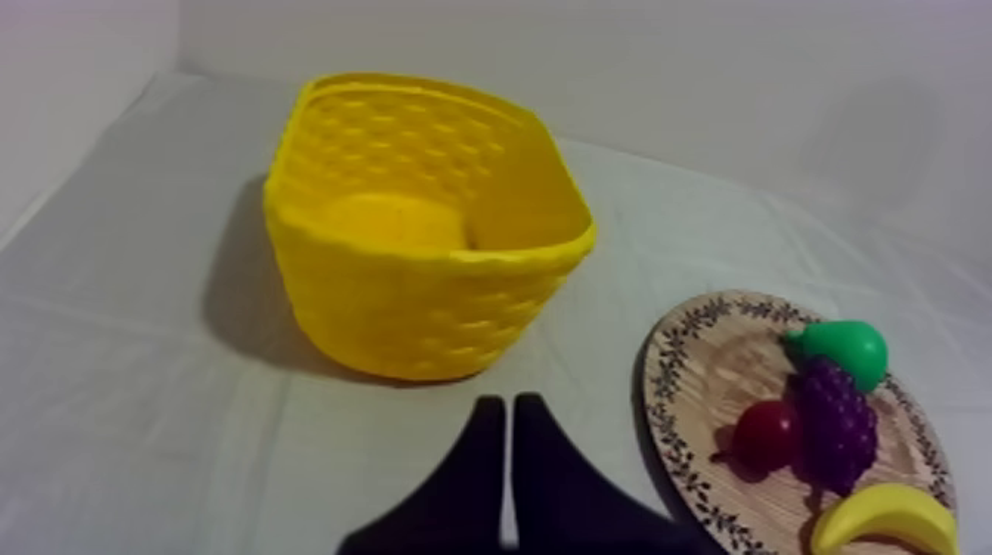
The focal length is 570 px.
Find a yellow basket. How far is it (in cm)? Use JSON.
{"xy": [414, 310], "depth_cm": 29.5}
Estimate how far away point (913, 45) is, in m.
0.589
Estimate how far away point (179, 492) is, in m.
0.252
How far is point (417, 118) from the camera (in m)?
0.459
